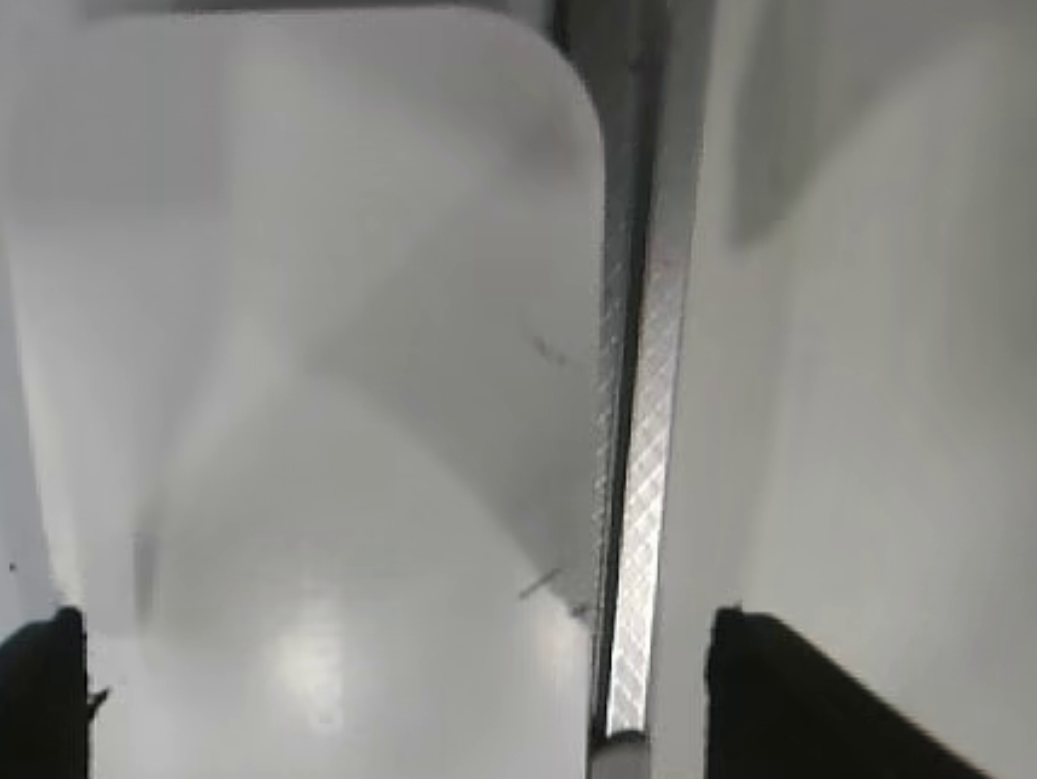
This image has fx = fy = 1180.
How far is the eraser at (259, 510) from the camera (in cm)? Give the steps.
Real size: about 7.0 cm
Edge pixels: (47, 510), (593, 510)
Apparent size = 593 - 47 = 546 px
Depth = focal length * real size / apparent size = 1180 * 7.0 / 546 = 15.1 cm
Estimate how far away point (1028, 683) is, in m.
0.204
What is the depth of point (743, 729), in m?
0.109
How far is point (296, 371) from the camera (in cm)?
14.5
